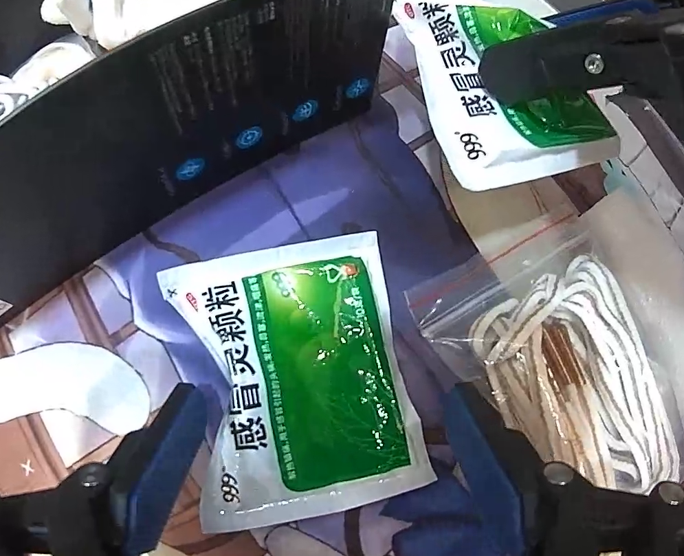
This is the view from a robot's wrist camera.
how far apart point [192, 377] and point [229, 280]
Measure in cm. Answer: approx 3.3 cm
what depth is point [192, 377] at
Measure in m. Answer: 0.124 m.
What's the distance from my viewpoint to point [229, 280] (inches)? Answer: Maybe 4.9 in.
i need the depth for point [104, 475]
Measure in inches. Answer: Close to 2.8 in.
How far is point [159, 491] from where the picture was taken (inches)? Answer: That's 3.1 in.
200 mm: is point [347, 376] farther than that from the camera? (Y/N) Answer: N
